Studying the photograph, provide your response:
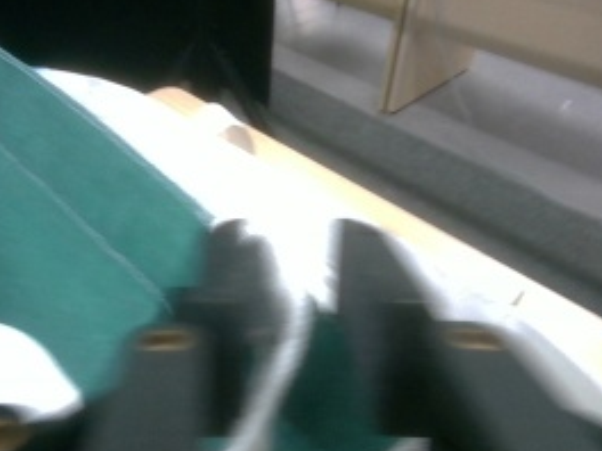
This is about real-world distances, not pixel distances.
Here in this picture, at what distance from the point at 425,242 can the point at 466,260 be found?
4.0cm

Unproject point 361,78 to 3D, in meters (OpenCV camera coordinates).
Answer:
(0.242, -0.603, 2.069)

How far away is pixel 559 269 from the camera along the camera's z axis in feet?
4.557

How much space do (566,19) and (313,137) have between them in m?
0.781

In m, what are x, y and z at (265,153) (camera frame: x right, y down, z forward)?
(-0.043, -0.085, 0.589)

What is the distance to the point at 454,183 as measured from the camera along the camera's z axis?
63.80 inches

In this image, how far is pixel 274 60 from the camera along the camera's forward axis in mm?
2157

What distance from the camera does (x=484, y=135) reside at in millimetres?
1824

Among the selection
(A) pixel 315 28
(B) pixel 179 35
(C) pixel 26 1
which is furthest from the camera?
(A) pixel 315 28

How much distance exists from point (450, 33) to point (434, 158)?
39.2cm

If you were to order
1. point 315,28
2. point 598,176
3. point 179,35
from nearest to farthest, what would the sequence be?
point 179,35 → point 598,176 → point 315,28

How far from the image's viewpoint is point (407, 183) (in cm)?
159.7

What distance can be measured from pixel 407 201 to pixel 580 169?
0.626m

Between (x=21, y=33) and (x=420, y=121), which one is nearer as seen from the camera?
(x=21, y=33)

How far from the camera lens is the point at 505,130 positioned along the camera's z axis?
6.093 feet

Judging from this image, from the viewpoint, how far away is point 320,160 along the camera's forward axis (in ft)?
5.423

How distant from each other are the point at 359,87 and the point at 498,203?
0.754m

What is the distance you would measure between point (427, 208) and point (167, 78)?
844mm

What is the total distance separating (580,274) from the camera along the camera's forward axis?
54.51 inches

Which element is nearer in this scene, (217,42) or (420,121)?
(217,42)

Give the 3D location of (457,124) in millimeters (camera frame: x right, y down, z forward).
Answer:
(559, -368, 1870)

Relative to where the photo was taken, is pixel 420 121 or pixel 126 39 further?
pixel 420 121

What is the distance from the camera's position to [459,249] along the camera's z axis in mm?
493
